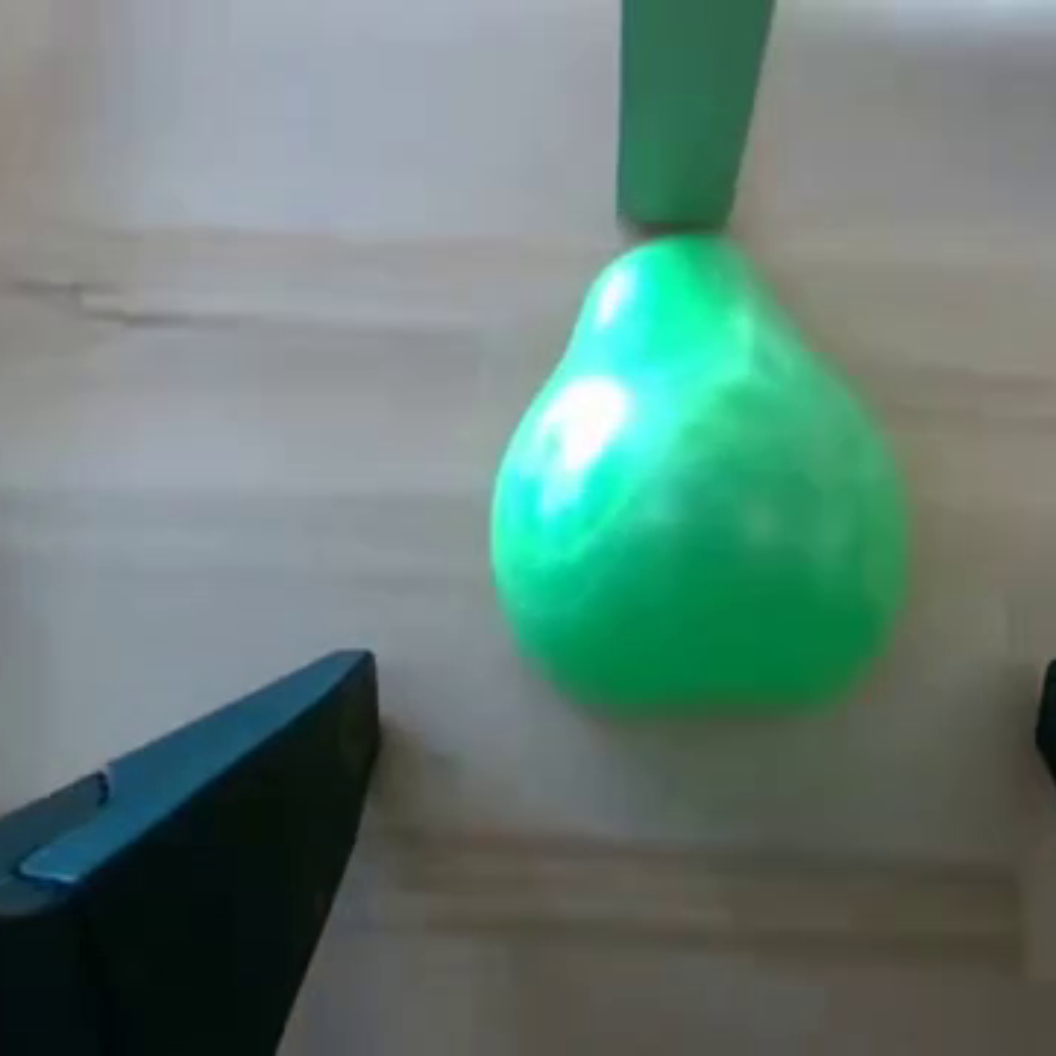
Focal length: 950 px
the pear aperture needed (cm):
4.3
